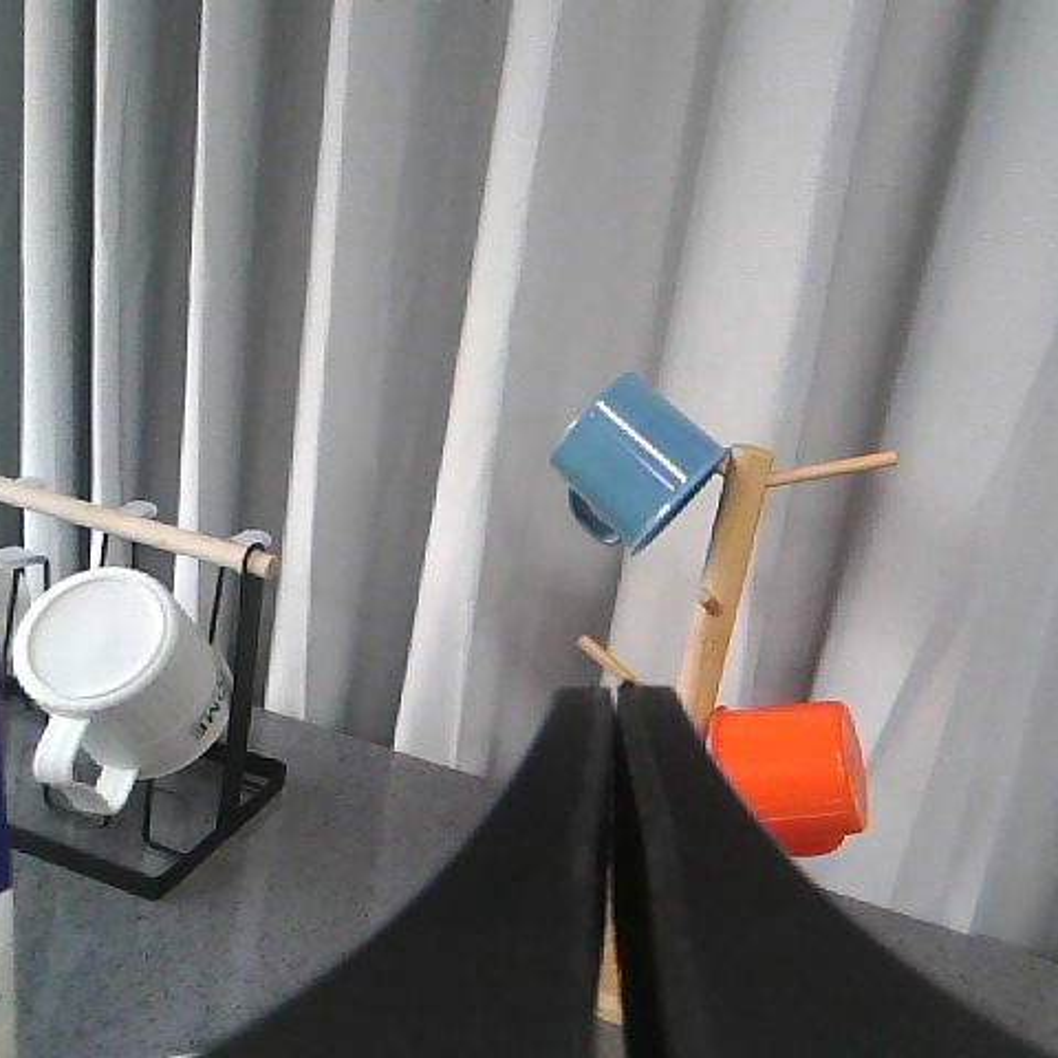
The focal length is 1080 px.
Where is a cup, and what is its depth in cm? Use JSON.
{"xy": [124, 673], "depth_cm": 51.6}
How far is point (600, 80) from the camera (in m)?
0.63
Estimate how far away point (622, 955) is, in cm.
9.9
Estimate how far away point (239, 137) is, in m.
0.68
